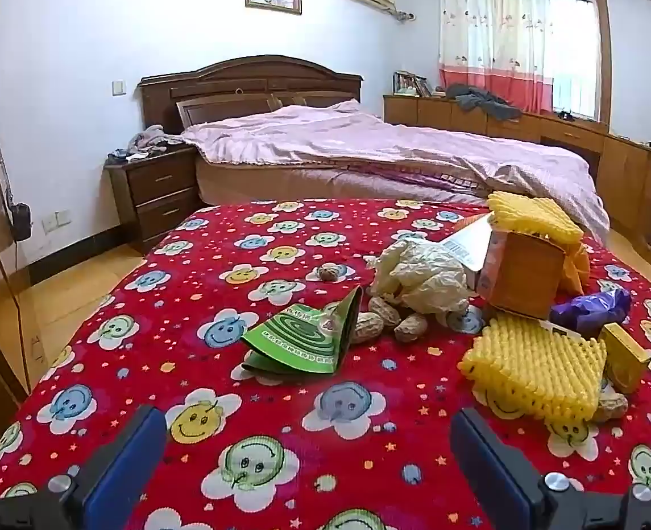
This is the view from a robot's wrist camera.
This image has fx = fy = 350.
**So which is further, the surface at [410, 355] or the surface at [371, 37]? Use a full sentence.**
When the surface at [410, 355] and the surface at [371, 37] are compared by camera distance, the farther is the surface at [371, 37].

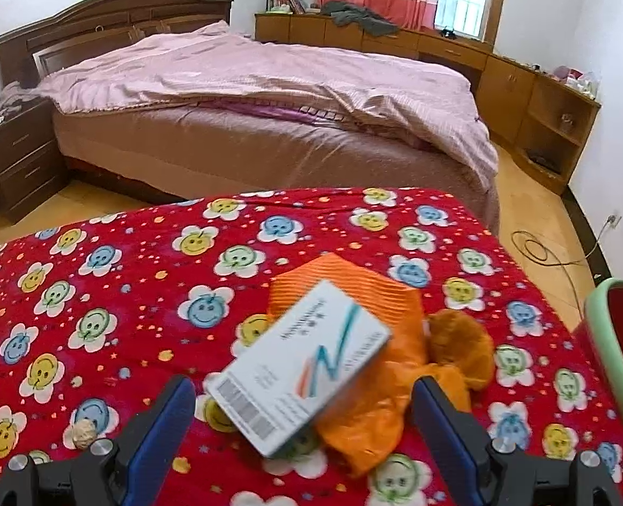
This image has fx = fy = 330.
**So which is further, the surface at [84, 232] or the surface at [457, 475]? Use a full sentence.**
When the surface at [84, 232] and the surface at [457, 475] are compared by camera distance, the farther is the surface at [84, 232].

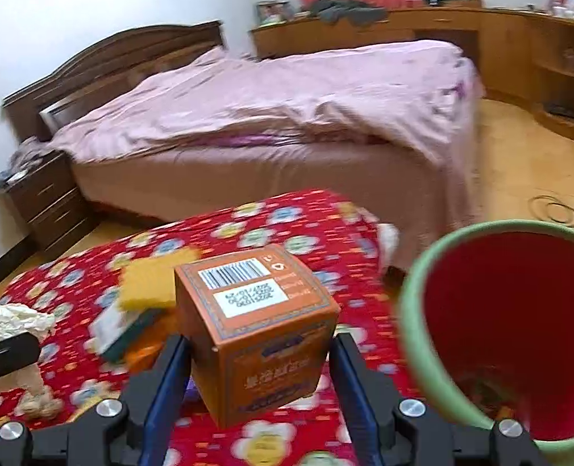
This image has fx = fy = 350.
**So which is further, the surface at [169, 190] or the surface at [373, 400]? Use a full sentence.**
When the surface at [169, 190] and the surface at [373, 400] are compared by camera distance, the farther is the surface at [169, 190].

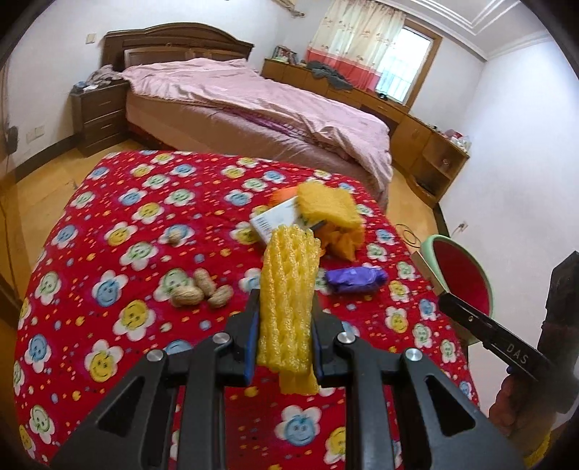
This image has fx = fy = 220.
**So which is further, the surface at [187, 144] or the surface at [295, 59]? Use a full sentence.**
When the surface at [187, 144] and the surface at [295, 59] are compared by camera distance, the farther is the surface at [295, 59].

